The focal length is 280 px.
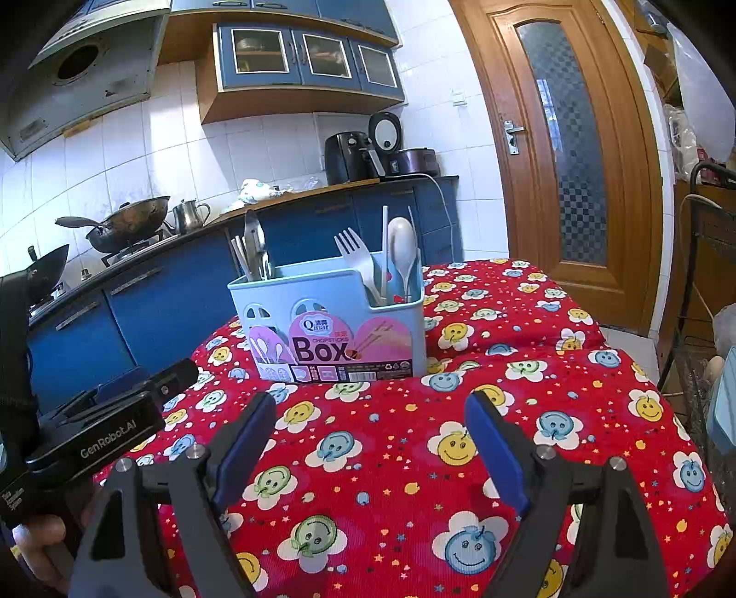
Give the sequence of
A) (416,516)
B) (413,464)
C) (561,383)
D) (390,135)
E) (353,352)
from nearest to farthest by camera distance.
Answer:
(416,516) → (413,464) → (561,383) → (353,352) → (390,135)

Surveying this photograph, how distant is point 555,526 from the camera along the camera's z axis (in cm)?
4.2

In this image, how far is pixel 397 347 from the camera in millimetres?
249

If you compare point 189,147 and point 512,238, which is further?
point 512,238

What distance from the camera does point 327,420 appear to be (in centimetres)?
22.2

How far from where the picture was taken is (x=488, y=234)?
1411 millimetres

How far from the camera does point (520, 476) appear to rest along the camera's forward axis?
2.44 inches

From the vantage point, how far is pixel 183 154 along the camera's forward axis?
0.872 m

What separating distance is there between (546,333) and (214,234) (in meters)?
0.757

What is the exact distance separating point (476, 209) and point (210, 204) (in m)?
1.344

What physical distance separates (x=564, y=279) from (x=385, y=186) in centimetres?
99.8

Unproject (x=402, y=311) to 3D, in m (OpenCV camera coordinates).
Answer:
(0.028, -0.007, 0.235)

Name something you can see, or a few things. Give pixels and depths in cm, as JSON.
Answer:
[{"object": "white plastic fork", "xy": [357, 258], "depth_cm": 27.9}, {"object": "white spoon", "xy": [403, 249], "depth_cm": 25.8}]

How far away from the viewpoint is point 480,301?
0.360 m

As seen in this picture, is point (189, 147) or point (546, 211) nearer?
point (189, 147)

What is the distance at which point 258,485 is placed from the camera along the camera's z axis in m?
0.167

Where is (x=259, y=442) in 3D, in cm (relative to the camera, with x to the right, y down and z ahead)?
(-4.0, 4.5, 9.1)

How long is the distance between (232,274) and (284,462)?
0.652 metres
